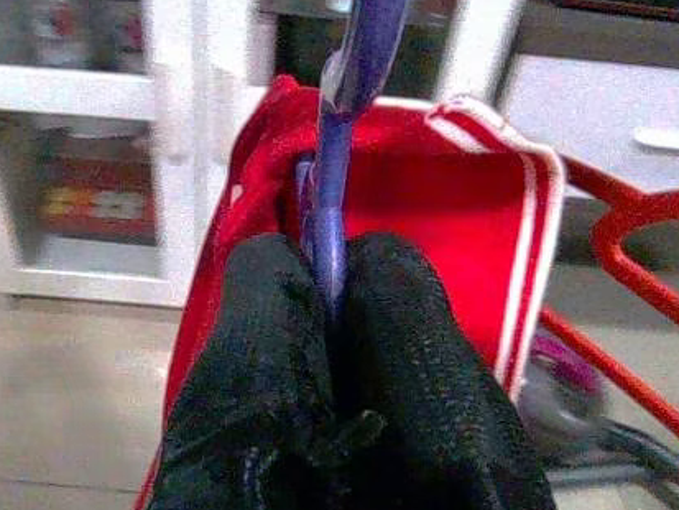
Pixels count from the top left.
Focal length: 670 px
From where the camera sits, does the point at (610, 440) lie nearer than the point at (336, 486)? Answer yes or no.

No.

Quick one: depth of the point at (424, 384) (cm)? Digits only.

6.6

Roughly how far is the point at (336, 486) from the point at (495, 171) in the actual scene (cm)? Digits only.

8.6

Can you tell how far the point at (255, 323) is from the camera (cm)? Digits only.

7.0

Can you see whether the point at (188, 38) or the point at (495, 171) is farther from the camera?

point at (188, 38)

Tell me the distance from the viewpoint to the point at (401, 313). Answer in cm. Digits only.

7.4

